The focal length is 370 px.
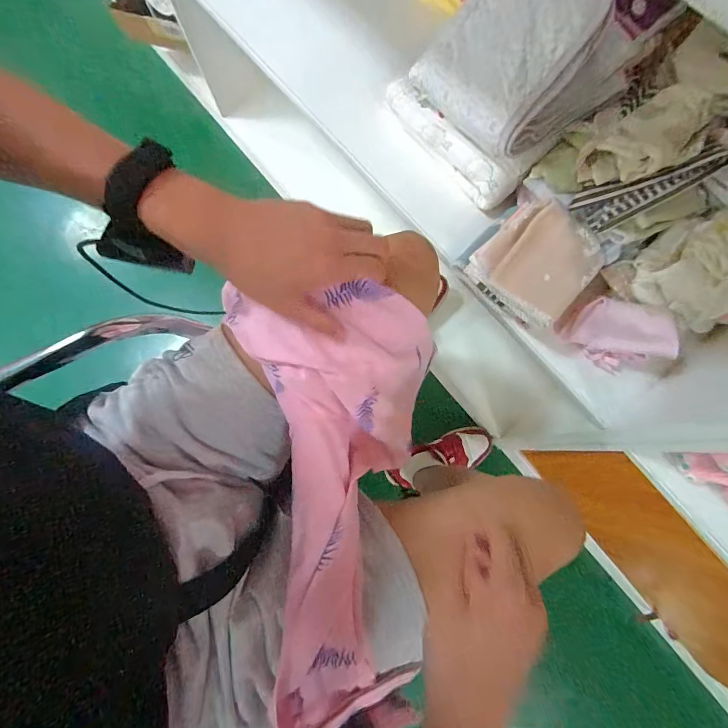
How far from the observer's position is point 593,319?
1.633ft

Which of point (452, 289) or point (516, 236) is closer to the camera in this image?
point (516, 236)

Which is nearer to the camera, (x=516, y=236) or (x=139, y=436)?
(x=139, y=436)

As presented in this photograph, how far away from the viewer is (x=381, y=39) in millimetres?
894

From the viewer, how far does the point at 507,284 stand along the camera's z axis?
0.461m

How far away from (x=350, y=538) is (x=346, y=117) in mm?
1116

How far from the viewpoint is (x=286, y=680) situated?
1.113ft

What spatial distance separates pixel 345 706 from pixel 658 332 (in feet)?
1.723

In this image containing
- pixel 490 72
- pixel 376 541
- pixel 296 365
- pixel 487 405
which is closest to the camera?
pixel 296 365

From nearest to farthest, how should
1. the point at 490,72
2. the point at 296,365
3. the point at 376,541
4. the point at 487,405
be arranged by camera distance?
the point at 296,365
the point at 376,541
the point at 490,72
the point at 487,405

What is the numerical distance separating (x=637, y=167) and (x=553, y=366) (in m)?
0.254

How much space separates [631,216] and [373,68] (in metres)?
0.827

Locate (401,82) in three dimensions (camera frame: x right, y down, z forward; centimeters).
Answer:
(5.7, -42.1, 55.5)

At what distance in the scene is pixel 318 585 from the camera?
34.7 cm

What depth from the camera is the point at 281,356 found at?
0.349 m

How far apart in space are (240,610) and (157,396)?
0.229 m

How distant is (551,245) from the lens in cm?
45.5

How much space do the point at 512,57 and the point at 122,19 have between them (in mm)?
1139

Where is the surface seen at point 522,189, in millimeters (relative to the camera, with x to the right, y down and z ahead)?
(233, -256, 545)

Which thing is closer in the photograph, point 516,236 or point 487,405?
point 516,236

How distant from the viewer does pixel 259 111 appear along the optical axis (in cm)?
111.0

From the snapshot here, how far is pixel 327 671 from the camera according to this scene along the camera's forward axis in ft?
1.147

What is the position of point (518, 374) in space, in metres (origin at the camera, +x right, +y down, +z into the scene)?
(0.339, 0.022, 0.816)
